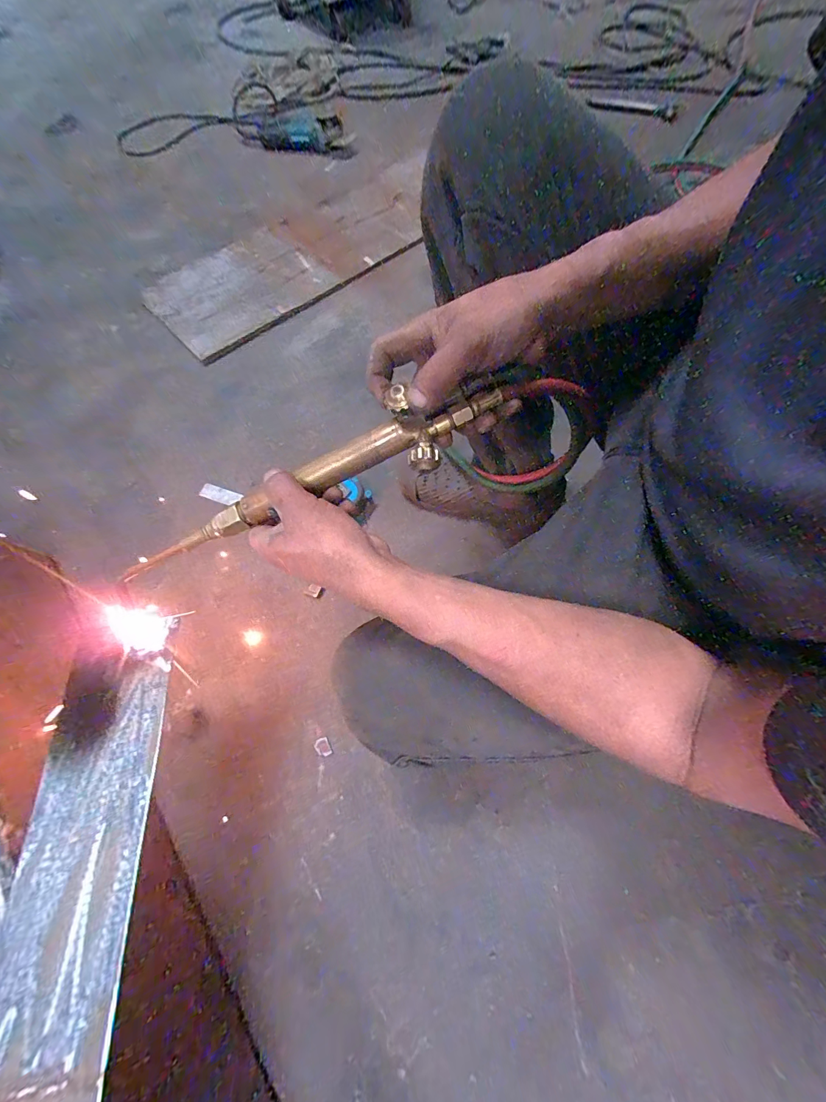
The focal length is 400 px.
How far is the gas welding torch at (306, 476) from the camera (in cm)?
33.4
